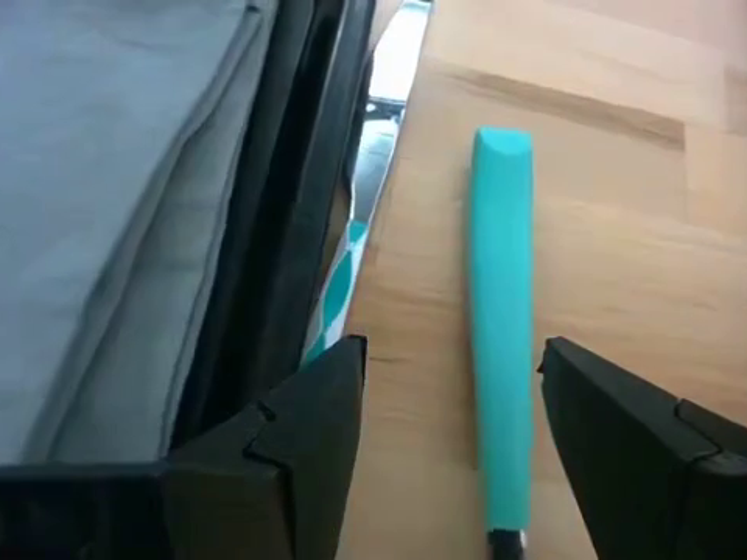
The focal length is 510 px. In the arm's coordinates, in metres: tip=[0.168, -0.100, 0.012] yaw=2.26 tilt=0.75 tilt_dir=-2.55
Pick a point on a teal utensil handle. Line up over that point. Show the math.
Teal utensil handle: at (498, 311)
Where the gripper would land: (444, 389)
Offset right in the image ≈ 0.014 m
Offset up in the image ≈ 0.020 m
Image right, in the arm's axes = (cos(yaw), sin(yaw)) = (cos(2.26), sin(2.26)) = (-0.636, 0.772)
Image up, in the arm's axes = (-sin(yaw), cos(yaw)) = (-0.772, -0.636)
Move = offset right × image right + offset up × image up = 0.014 × (-0.636, 0.772) + 0.020 × (-0.772, -0.636) = (-0.024, -0.002) m
Target = tip + move = (0.168, -0.100) + (-0.024, -0.002) = (0.144, -0.102) m
Length of the move = √((-0.024)² + (-0.002)²) = 0.024 m
Lined up already (within 0.02 m)? 0.024 ≥ 0.02, so no
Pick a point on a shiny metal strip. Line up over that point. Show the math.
Shiny metal strip: at (388, 78)
Where the gripper would land: (444, 389)
Offset right in the image ≈ -0.018 m
Offset up in the image ≈ 0.104 m
Image right, in the arm's axes = (cos(yaw), sin(yaw)) = (cos(2.26), sin(2.26)) = (-0.636, 0.772)
Image up, in the arm's axes = (-sin(yaw), cos(yaw)) = (-0.772, -0.636)
Move = offset right × image right + offset up × image up = -0.018 × (-0.636, 0.772) + 0.104 × (-0.772, -0.636) = (-0.069, -0.080) m
Target = tip + move = (0.168, -0.100) + (-0.069, -0.080) = (0.099, -0.180) m
Length of the move = √((-0.069)² + (-0.080)²) = 0.106 m
Lined up already (within 0.02 m)? 0.106 ≥ 0.02, so no
